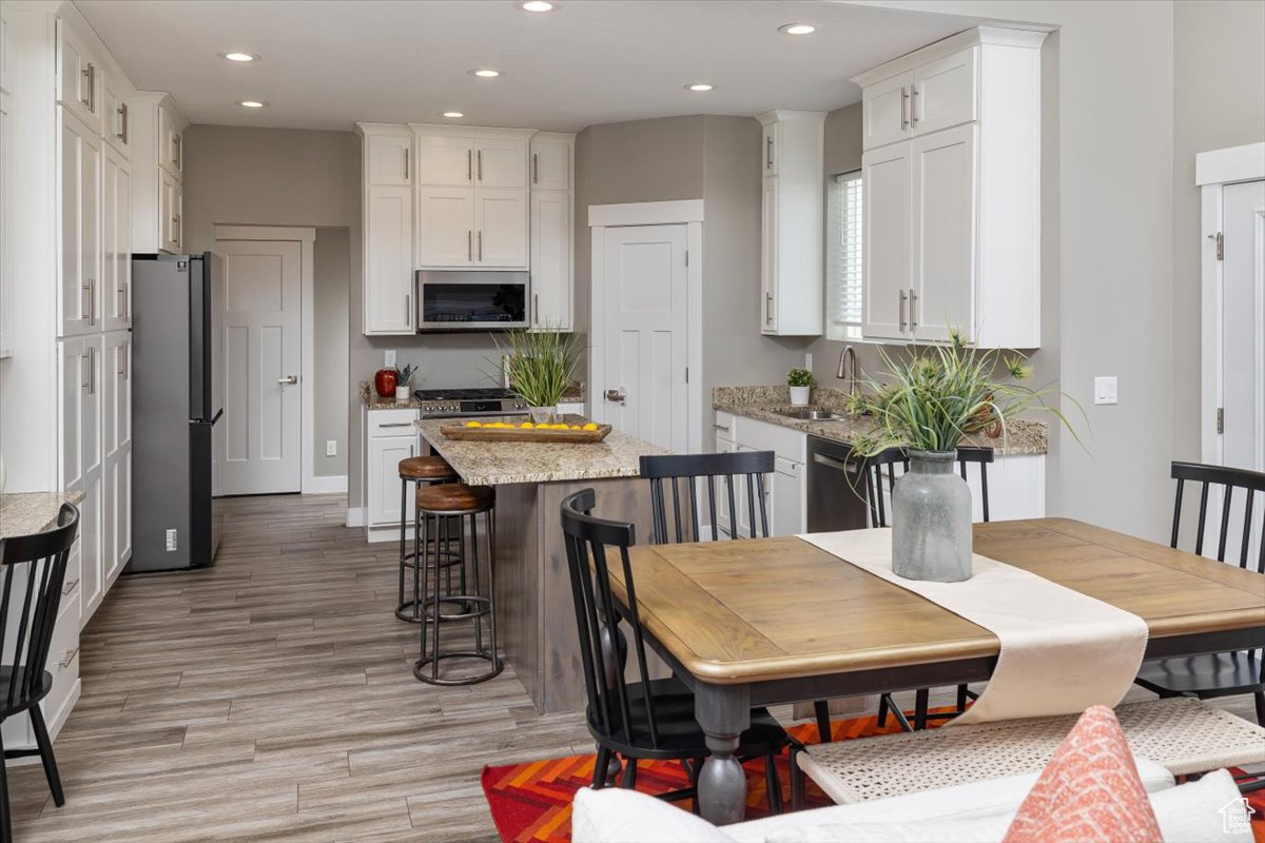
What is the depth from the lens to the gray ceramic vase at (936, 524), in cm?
229.9
